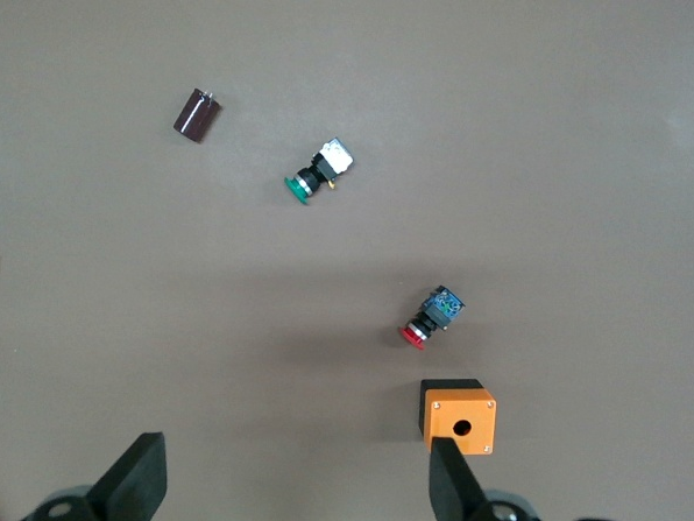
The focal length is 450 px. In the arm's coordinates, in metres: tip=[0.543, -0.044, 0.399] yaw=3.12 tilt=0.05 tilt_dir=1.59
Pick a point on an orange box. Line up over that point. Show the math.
Orange box: at (459, 416)
Going straight down, the gripper lands at: (318, 275)
Error right in the picture ~ 0.165 m
Error up in the picture ~ -0.161 m
Picture right, in the arm's axes = (cos(yaw), sin(yaw)) = (cos(3.12), sin(3.12)) = (-1.000, 0.022)
Picture up, in the arm's axes = (-sin(yaw), cos(yaw)) = (-0.022, -1.000)
Move = error right * picture right + error up * picture up = 0.165 * (-1.000, 0.022) + (-0.161) * (-0.022, -1.000) = (-0.161, 0.165) m
New position = tip + move = (0.543, -0.044) + (-0.161, 0.165) = (0.382, 0.121) m
Distance to move = sqrt((-0.161)**2 + 0.165**2) = 0.231 m
Lined up already (within 0.02 m)? 0.231 >= 0.02, so no
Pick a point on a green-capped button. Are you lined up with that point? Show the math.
Green-capped button: at (318, 171)
Going straight down, the gripper lands at: (318, 275)
Error right in the picture ~ 0.002 m
Error up in the picture ~ 0.123 m
Picture right, in the arm's axes = (cos(yaw), sin(yaw)) = (cos(3.12), sin(3.12)) = (-1.000, 0.022)
Picture up, in the arm's axes = (-sin(yaw), cos(yaw)) = (-0.022, -1.000)
Move = error right * picture right + error up * picture up = 0.002 * (-1.000, 0.022) + 0.123 * (-0.022, -1.000) = (-0.005, -0.123) m
New position = tip + move = (0.543, -0.044) + (-0.005, -0.123) = (0.538, -0.167) m
Distance to move = sqrt((-0.005)**2 + (-0.123)**2) = 0.123 m
Lined up (within 0.02 m)? 0.123 >= 0.02, so no
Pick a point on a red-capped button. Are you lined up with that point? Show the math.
Red-capped button: at (427, 321)
Going straight down, the gripper lands at: (318, 275)
Error right in the picture ~ 0.132 m
Error up in the picture ~ -0.054 m
Picture right, in the arm's axes = (cos(yaw), sin(yaw)) = (cos(3.12), sin(3.12)) = (-1.000, 0.022)
Picture up, in the arm's axes = (-sin(yaw), cos(yaw)) = (-0.022, -1.000)
Move = error right * picture right + error up * picture up = 0.132 * (-1.000, 0.022) + (-0.054) * (-0.022, -1.000) = (-0.131, 0.057) m
New position = tip + move = (0.543, -0.044) + (-0.131, 0.057) = (0.412, 0.013) m
Distance to move = sqrt((-0.131)**2 + 0.057**2) = 0.143 m
Lined up (within 0.02 m)? 0.143 >= 0.02, so no
